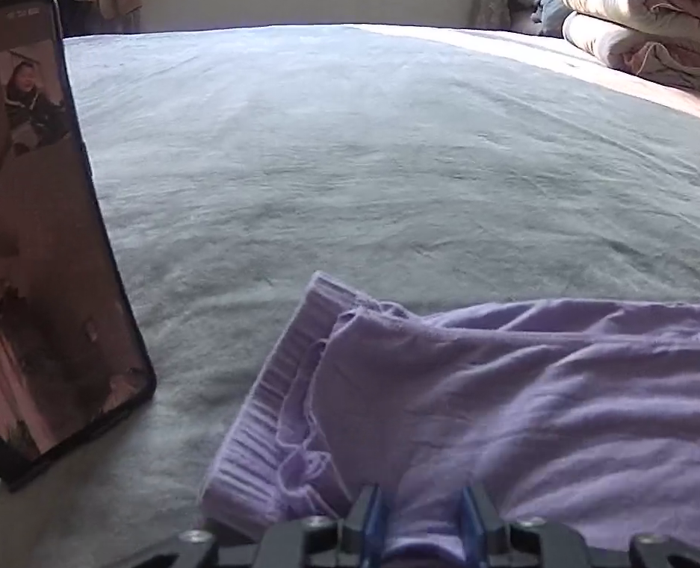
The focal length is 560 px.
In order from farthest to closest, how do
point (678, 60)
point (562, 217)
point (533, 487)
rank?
point (678, 60)
point (562, 217)
point (533, 487)

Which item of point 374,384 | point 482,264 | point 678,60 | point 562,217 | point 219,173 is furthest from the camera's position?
point 678,60

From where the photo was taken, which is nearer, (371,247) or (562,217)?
(371,247)

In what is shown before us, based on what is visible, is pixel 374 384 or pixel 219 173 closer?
pixel 374 384

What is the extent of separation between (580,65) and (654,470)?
1089 mm

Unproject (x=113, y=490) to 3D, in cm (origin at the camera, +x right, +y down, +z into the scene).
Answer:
(-8.1, 6.5, 16.7)

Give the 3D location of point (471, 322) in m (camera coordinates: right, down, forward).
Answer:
(0.049, 0.015, 0.221)

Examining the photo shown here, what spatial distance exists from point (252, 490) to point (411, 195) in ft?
0.849

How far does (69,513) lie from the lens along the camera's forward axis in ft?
0.517

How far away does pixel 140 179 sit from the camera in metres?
0.402

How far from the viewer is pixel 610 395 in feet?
0.612

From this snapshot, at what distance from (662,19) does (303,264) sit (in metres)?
1.084

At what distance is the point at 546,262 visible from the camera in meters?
0.294

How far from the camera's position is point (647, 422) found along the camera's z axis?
0.175 meters

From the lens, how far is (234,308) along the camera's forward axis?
9.90 inches

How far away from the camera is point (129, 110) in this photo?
0.612 metres

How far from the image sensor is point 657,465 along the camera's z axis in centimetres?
15.9

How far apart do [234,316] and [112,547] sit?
121 millimetres

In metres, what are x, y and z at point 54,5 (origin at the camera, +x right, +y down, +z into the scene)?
(-0.111, -0.106, 0.167)

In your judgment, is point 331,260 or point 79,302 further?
point 331,260

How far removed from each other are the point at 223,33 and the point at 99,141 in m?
0.955

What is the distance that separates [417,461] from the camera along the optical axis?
16.3 centimetres

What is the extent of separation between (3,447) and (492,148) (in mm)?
429
